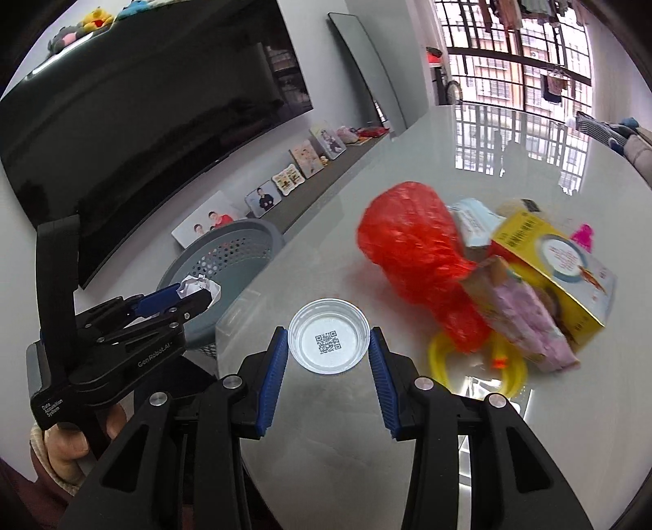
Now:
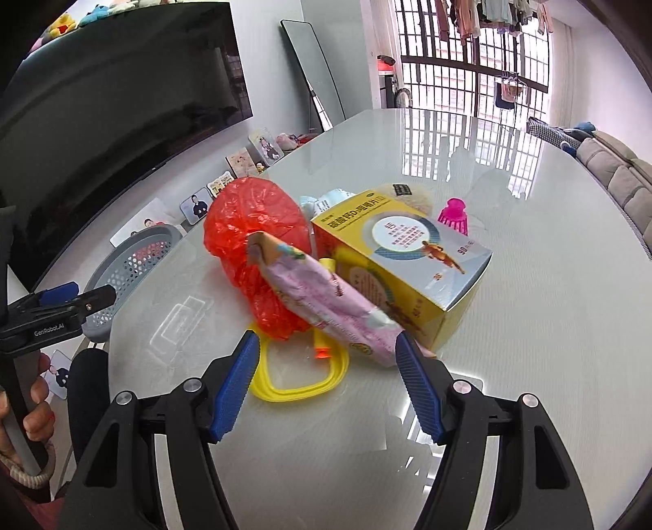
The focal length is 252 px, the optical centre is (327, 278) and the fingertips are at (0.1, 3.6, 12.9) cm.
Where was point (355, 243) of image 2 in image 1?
[535, 264]
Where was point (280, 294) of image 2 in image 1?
[489, 313]
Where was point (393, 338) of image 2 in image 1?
[561, 348]
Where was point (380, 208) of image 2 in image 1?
[538, 229]
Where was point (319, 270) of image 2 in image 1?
[530, 292]
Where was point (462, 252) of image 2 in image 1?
[602, 276]
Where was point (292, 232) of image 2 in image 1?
[455, 242]
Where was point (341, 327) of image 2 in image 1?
[533, 341]
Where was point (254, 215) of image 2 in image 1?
[437, 227]
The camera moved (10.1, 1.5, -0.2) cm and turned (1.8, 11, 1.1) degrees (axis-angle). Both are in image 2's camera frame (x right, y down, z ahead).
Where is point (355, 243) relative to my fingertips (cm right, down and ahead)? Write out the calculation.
Same point in image 1: (535, 264)
Lens distortion: too large to triangulate
Depth ≈ 15.9 cm
Right of the camera = (x - centre x) * depth / focal length = (355 - 327) * 15.9 / 252 = 1.8 cm
Down from the camera = (y - centre y) * depth / focal length = (243 - 278) * 15.9 / 252 = -2.2 cm
Offset = (right, down, depth) - fingertips = (1.8, -2.2, 15.9) - (0.1, 3.6, 12.9) = (1.7, -5.8, 3.0) cm
Between the fingers? no
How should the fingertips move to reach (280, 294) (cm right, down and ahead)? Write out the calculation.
Same point in image 1: (489, 313)
Lens distortion: too large to triangulate
Depth ≈ 14.5 cm
Right of the camera = (x - centre x) * depth / focal length = (280 - 327) * 14.5 / 252 = -2.7 cm
Down from the camera = (y - centre y) * depth / focal length = (294 - 278) * 14.5 / 252 = 0.9 cm
Offset = (right, down, depth) - fingertips = (-2.7, 0.9, 14.5) - (0.1, 3.6, 12.9) = (-2.8, -2.7, 1.6) cm
Between the fingers? no
